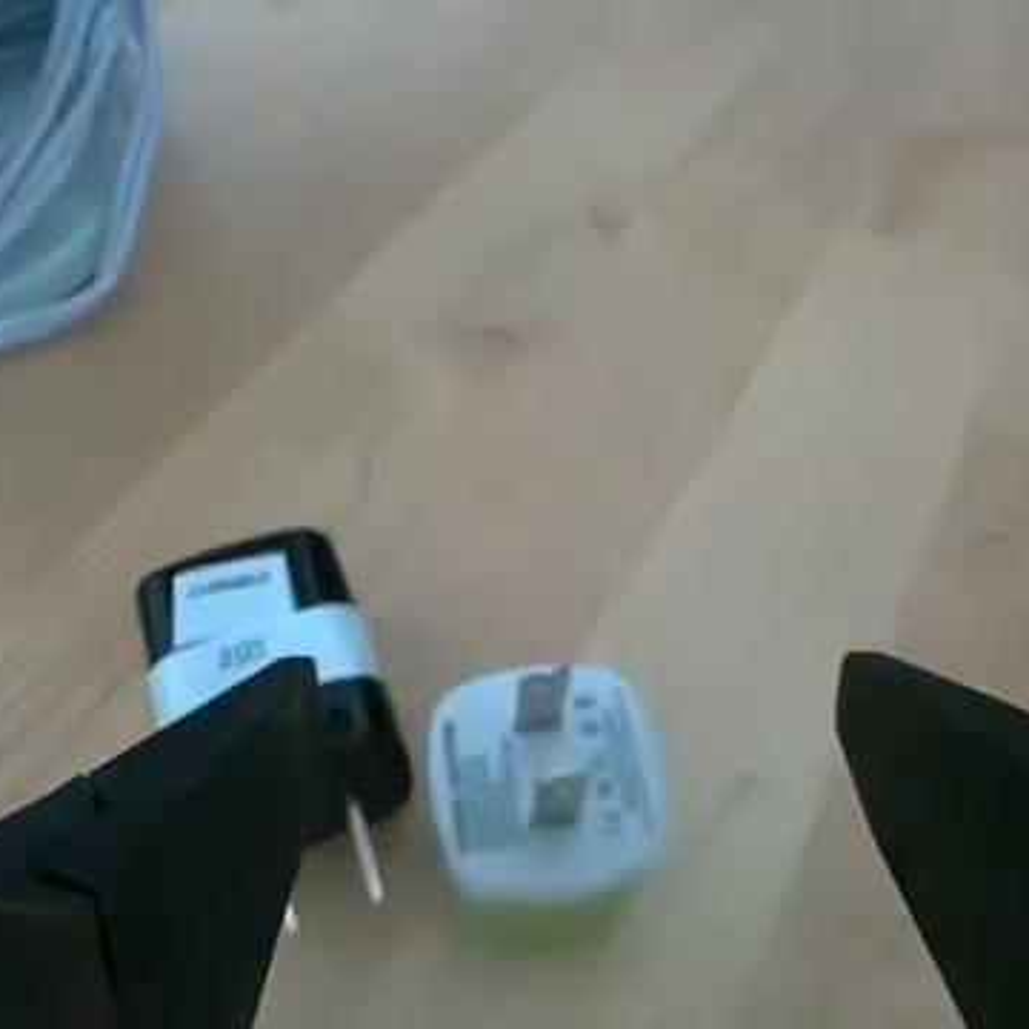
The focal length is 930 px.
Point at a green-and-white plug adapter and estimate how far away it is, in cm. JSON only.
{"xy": [544, 753], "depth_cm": 11.8}
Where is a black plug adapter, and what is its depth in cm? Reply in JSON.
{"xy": [250, 604], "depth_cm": 13.5}
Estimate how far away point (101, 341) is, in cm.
21.0
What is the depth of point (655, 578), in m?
0.17
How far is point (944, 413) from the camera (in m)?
0.20
